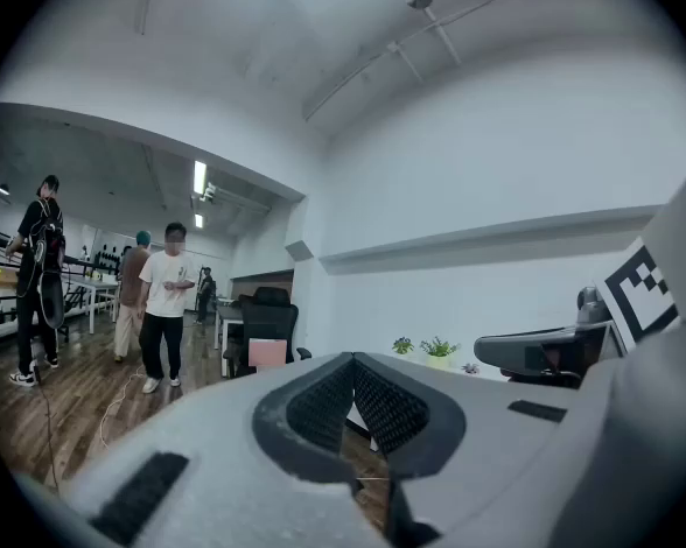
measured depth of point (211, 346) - 265.9cm
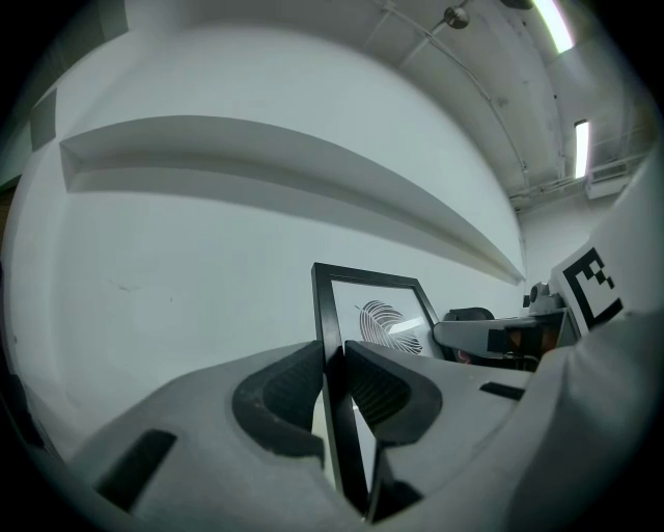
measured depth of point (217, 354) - 32.3cm
